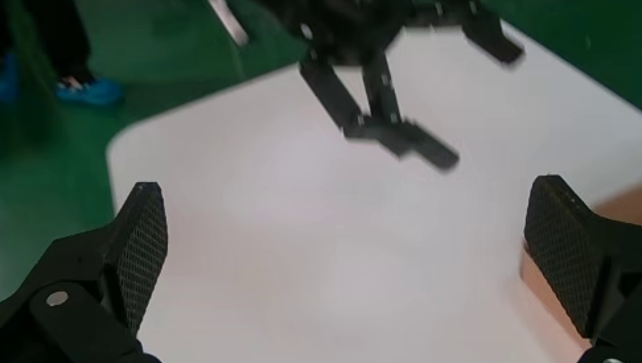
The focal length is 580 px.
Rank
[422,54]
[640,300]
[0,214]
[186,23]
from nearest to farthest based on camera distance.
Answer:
[640,300], [422,54], [0,214], [186,23]

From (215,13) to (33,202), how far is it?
1.31m

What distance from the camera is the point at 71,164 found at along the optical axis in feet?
6.79

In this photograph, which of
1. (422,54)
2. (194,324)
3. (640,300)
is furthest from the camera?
(422,54)

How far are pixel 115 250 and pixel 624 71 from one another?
7.199ft

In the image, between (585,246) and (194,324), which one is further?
(194,324)

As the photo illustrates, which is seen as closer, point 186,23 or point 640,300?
point 640,300

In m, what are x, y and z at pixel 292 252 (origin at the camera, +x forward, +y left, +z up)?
(0.588, 0.029, -0.072)

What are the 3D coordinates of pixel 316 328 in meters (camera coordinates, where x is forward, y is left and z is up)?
(0.522, 0.005, -0.132)

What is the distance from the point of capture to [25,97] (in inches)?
97.56

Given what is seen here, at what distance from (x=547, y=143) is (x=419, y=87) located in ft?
0.60

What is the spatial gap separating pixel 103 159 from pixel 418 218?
5.649 feet

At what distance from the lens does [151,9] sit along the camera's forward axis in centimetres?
295.6

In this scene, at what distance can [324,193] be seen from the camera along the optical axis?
0.64 meters

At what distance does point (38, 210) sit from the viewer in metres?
1.92

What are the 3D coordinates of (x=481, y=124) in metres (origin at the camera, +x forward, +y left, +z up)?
(0.688, -0.190, 0.068)

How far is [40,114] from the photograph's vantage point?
2.35 metres

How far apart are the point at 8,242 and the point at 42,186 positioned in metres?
0.25

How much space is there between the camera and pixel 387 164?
66.1cm

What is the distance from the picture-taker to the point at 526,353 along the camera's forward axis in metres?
0.48

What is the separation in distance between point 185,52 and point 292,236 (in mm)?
2148

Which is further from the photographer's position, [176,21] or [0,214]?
[176,21]

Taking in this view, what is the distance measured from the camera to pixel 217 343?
20.61 inches
